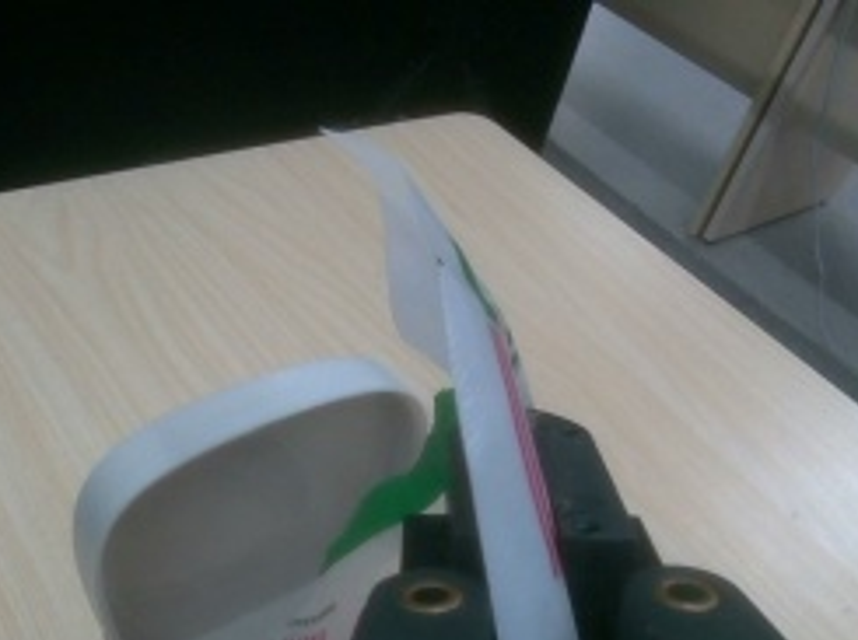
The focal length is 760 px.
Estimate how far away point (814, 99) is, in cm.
149.0
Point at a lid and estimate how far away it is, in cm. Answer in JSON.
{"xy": [215, 501], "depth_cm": 13.9}
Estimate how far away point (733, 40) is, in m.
1.539
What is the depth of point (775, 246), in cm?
184.0
